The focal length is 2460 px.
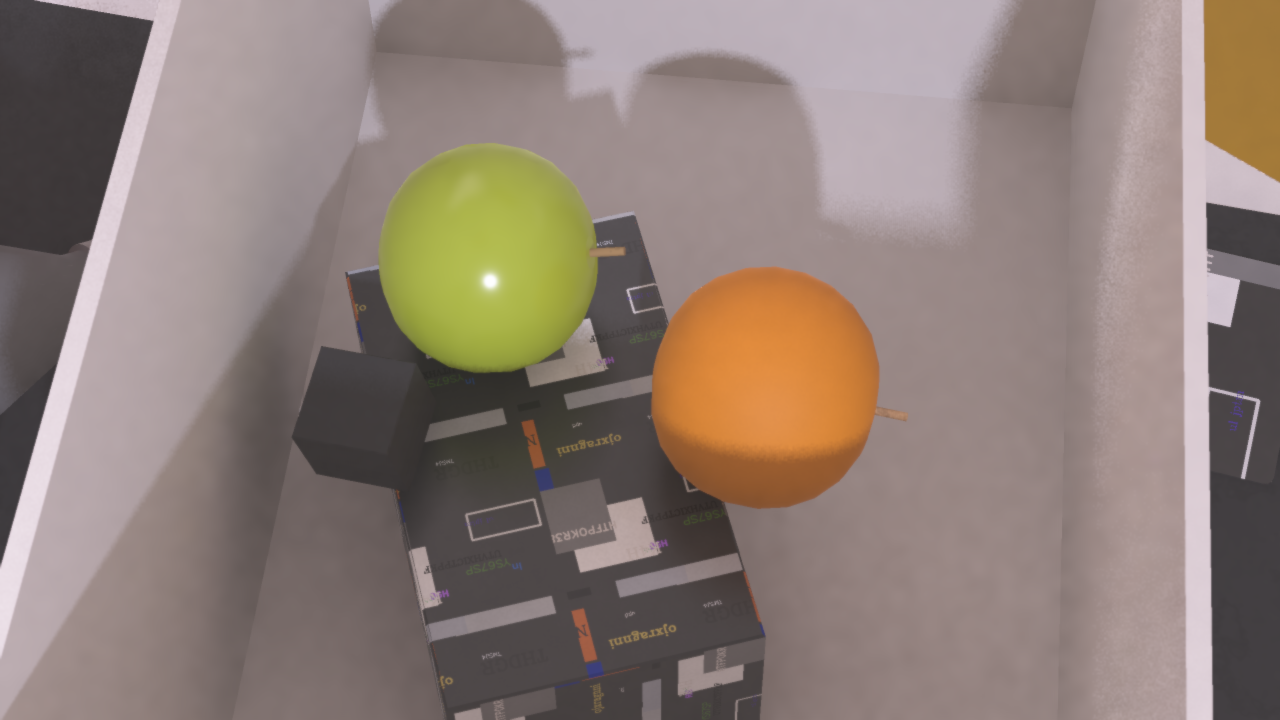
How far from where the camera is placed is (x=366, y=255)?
83.9 centimetres

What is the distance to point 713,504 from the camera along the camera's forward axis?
2.330 ft

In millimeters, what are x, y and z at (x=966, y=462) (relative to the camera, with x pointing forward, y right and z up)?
(793, 105, -33)

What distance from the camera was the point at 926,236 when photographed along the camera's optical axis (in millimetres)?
841

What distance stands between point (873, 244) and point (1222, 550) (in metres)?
0.157

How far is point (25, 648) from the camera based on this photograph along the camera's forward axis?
0.538m

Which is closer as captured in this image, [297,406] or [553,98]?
[297,406]

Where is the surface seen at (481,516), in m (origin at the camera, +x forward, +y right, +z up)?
(0.709, -0.046, -0.045)

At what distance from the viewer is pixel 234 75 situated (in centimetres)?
67.9

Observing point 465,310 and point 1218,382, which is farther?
point 1218,382

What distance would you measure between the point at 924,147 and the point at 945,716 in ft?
0.708

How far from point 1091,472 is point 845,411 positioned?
0.089 meters

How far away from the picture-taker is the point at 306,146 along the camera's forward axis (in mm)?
781

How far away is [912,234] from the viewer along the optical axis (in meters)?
0.841

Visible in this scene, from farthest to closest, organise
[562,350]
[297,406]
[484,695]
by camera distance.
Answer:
[297,406] > [562,350] > [484,695]

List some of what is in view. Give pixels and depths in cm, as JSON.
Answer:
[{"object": "box", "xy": [570, 527], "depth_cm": 70.7}]

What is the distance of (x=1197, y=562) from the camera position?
530mm

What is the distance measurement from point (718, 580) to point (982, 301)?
0.179 metres
